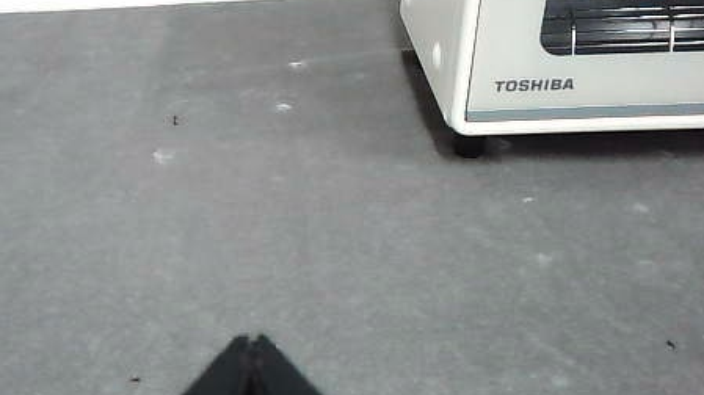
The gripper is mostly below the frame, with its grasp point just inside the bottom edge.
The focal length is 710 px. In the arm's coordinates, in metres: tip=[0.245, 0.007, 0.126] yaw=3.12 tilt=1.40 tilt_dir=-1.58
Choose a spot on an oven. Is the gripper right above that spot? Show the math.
Oven: at (612, 38)
Where the gripper would land: below the picture
Offset right in the picture ≈ 0.183 m
Offset up in the picture ≈ 0.272 m
Picture right, in the arm's axes = (cos(yaw), sin(yaw)) = (cos(3.12), sin(3.12)) = (-1.000, 0.022)
Picture up, in the arm's axes = (-sin(yaw), cos(yaw)) = (-0.022, -1.000)
Move = offset right × picture right + offset up × picture up = 0.183 × (-1.000, 0.022) + 0.272 × (-0.022, -1.000) = (-0.189, -0.268) m
Target = tip + move = (0.245, 0.007) + (-0.189, -0.268) = (0.056, -0.261) m
Distance to move = √((-0.189)² + (-0.268)²) = 0.328 m
Lined up (within 0.02 m)? 0.328 ≥ 0.02, so no
